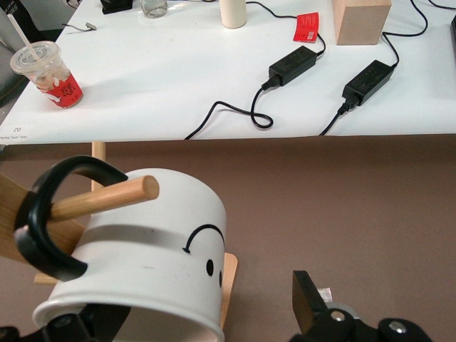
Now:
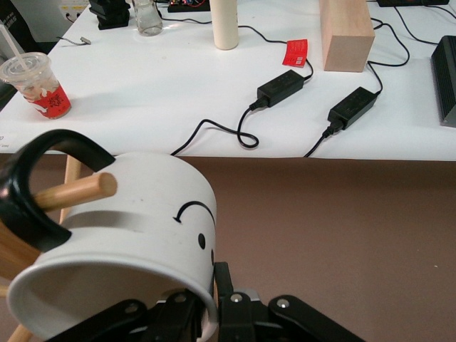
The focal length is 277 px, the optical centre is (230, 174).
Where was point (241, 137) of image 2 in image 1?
[255, 117]
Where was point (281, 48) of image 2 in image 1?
[290, 23]
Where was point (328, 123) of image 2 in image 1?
[343, 100]
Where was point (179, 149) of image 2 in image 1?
[193, 132]
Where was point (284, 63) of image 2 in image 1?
[295, 39]
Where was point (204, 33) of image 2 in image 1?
[210, 11]
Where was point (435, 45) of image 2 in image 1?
[455, 10]
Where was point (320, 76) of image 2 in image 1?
[333, 51]
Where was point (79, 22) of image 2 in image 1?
[82, 7]
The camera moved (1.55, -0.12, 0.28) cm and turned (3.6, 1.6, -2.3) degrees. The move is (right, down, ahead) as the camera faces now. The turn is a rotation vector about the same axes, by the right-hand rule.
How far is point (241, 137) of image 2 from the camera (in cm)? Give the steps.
Match in image 1: (255, 117)
Lens distortion: small
With the camera's turn undone = (255, 117) rotated by (-3.6, -1.6, 2.3) degrees = (249, 136)
Shift in x = 249 - 241 = 8 px, too small to triangulate
Depth by eye ~ 56.1 cm
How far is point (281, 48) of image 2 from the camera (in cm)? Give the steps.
Match in image 1: (290, 23)
Lens distortion: small
With the camera's turn undone = (290, 23) rotated by (-3.6, -1.6, 2.3) degrees = (286, 48)
Shift in x = 286 - 281 = 5 px, too small to triangulate
Depth by eye ~ 73.3 cm
